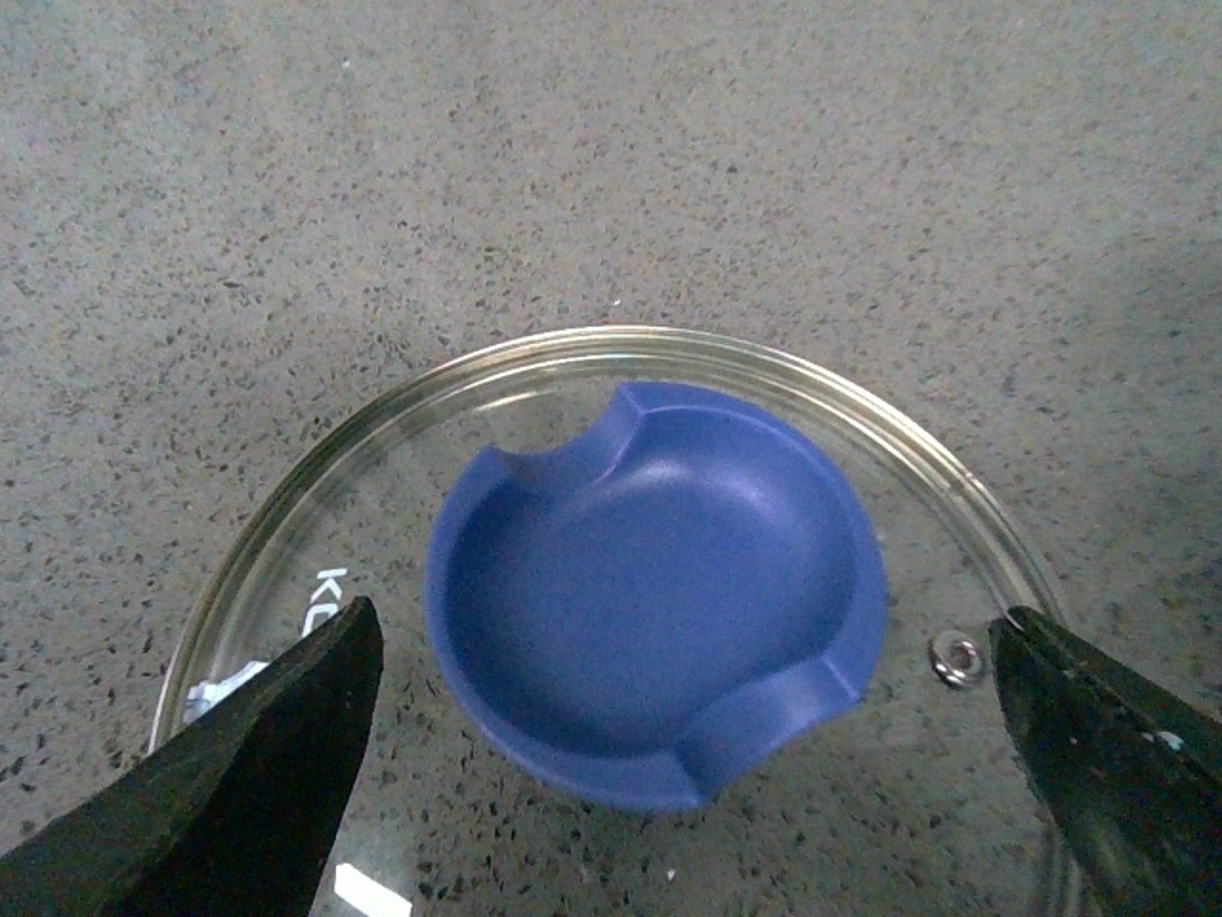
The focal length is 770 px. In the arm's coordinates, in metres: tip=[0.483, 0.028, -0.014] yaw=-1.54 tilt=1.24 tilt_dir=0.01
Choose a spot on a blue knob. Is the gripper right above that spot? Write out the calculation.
Blue knob: pixel (657, 612)
Where the gripper would land: (675, 630)
Gap right in the picture ≈ -0.002 m
Gap up in the picture ≈ 0.002 m
Picture right, in the arm's axes = (cos(yaw), sin(yaw)) = (cos(-1.54), sin(-1.54)) = (0.031, -1.000)
Picture up, in the arm's axes = (-sin(yaw), cos(yaw)) = (1.000, 0.031)
Move = gap right · picture right + gap up · picture up = -0.002 · (0.031, -1.000) + 0.002 · (1.000, 0.031) = (0.002, 0.002) m
Goal = tip + move = (0.483, 0.028) + (0.002, 0.002) = (0.485, 0.030) m
Distance to move = √(0.002² + 0.002²) = 0.003 m
Lined up (within 0.02 m)? 0.003 < 0.02, so yes
